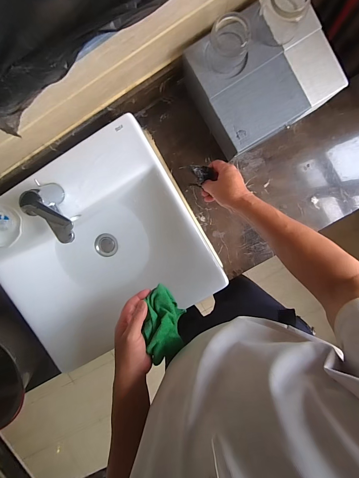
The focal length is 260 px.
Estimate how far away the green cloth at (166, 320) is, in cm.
49.9
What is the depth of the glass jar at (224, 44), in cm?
47.3
